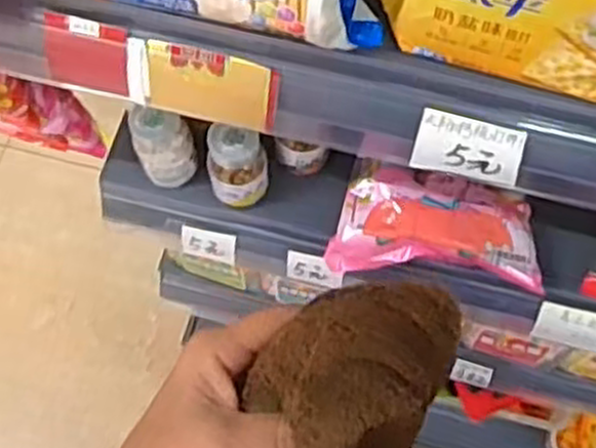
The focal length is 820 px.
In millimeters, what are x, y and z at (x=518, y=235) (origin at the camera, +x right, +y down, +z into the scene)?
(161, 8, 594)

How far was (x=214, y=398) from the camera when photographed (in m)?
0.336

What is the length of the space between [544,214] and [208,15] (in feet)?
1.159

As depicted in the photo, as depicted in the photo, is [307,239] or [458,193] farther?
[307,239]

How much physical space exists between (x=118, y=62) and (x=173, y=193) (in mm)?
255

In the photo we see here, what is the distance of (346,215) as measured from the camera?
59.5cm

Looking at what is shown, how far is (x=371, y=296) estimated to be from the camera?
0.336 m

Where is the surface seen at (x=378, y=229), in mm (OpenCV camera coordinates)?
(57, 4, 582)

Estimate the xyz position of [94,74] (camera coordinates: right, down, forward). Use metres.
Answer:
(-0.105, -0.077, 0.422)

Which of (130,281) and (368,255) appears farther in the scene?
(130,281)

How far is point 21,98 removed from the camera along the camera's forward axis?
51.0cm

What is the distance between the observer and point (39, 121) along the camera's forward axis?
1.750 ft

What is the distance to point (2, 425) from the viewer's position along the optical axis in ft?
3.600

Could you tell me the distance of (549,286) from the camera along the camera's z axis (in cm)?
62.0

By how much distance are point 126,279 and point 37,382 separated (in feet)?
0.668

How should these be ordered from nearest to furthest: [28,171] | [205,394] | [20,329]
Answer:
[205,394] < [20,329] < [28,171]

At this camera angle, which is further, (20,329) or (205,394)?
(20,329)

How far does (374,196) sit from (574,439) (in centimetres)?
53.5

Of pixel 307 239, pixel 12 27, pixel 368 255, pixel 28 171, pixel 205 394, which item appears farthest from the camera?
pixel 28 171

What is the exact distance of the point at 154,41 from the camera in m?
0.407

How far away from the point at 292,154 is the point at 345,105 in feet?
0.189

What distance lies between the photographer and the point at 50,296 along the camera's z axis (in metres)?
1.233
